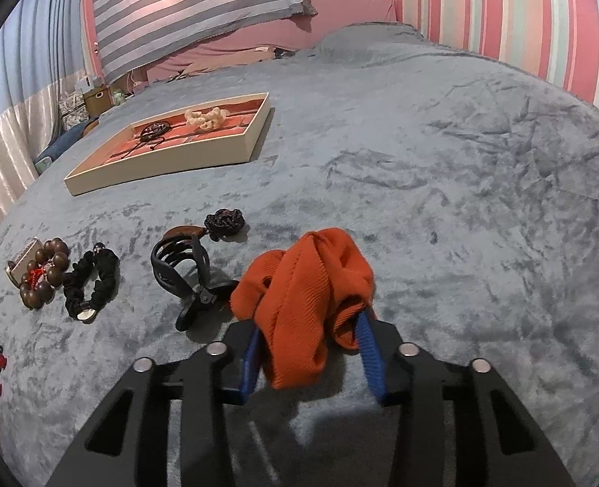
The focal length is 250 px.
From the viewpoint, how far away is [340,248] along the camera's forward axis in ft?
0.432

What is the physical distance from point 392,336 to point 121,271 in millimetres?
204

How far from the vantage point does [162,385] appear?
6.5cm

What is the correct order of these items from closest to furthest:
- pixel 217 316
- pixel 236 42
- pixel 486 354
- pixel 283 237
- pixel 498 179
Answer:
pixel 486 354
pixel 217 316
pixel 283 237
pixel 498 179
pixel 236 42

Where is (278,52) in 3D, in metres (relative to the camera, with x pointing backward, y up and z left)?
(-1.407, 1.347, 0.163)

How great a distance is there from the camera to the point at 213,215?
0.617 feet

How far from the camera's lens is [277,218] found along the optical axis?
0.197 m

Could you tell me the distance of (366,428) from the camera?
3.50 inches

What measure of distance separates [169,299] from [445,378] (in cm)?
16.4

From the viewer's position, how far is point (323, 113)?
14.52 inches

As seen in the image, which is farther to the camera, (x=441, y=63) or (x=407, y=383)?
(x=441, y=63)

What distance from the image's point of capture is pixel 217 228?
182mm

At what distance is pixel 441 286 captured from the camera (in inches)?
5.55

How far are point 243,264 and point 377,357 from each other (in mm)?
119

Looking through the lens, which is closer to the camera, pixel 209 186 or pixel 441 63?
pixel 209 186

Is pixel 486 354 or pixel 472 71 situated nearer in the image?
pixel 486 354

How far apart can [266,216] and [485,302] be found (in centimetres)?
17.2

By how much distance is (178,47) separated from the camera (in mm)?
1283

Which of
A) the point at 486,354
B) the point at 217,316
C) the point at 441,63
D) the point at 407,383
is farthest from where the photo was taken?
the point at 441,63

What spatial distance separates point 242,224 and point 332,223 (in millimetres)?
68

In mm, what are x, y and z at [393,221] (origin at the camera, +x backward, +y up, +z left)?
(-189, 17, -74)

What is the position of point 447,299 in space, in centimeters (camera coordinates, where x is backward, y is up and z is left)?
(-13.2, -3.5, -8.9)

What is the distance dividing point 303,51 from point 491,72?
1.463 metres
